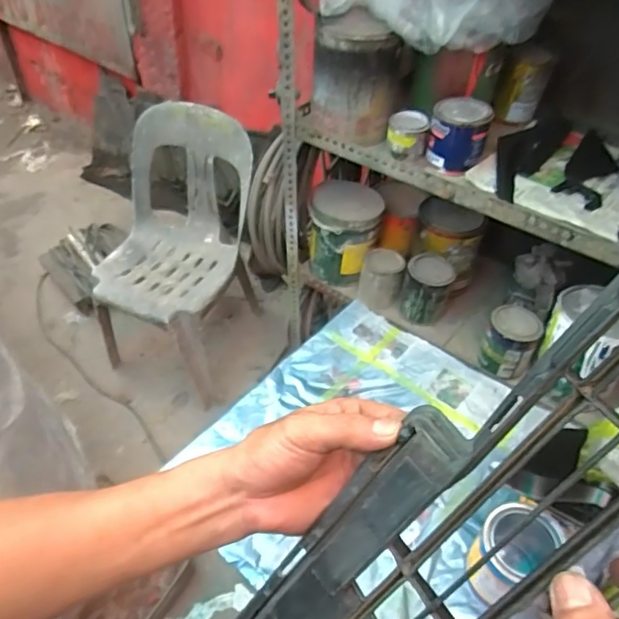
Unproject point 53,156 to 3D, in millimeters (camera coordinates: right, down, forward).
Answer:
(-1184, -708, 2456)

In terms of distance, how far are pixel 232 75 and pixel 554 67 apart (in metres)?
1.13

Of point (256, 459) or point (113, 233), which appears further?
point (113, 233)

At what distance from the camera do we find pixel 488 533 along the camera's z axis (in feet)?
2.22

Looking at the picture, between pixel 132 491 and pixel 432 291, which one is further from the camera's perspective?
pixel 432 291

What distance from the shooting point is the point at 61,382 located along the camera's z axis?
5.583 feet

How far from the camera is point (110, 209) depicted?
217.1 cm

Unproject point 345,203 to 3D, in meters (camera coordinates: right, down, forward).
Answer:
(0.081, -0.240, 1.193)

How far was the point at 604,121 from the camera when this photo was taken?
3.315 ft

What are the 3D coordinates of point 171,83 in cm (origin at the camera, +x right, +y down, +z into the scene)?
(-50.9, -82.9, 194.9)

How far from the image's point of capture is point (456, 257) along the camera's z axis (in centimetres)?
118.0

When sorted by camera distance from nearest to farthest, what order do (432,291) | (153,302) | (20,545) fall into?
(20,545)
(432,291)
(153,302)

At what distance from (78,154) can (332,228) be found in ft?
5.91

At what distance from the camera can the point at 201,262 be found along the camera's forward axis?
5.197ft

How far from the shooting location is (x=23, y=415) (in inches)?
39.56

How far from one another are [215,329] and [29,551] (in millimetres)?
1538

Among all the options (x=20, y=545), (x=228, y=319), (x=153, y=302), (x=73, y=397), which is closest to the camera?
(x=20, y=545)

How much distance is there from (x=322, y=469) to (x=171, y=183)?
2.03m

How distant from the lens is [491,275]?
1.24 meters

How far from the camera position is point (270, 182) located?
1.18 meters

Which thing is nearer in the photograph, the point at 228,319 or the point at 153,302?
the point at 153,302

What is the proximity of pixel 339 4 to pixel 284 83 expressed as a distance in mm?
163

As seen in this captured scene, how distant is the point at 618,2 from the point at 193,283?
1143mm
